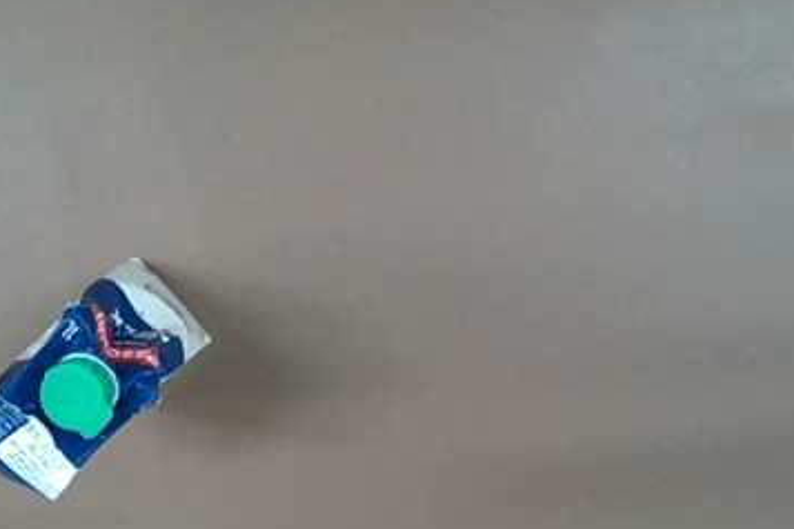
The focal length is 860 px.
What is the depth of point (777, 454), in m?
0.597
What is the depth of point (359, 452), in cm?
58.7
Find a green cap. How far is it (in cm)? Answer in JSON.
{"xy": [76, 385], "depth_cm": 38.0}
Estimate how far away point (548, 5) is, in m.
0.548
